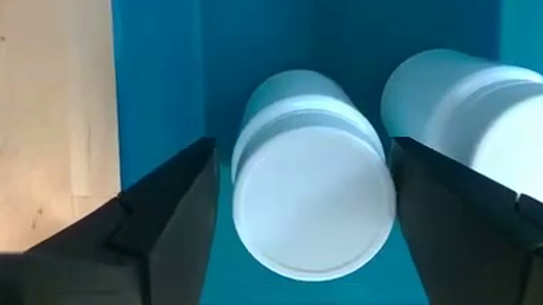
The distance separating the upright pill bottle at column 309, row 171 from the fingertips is 14 millimeters.
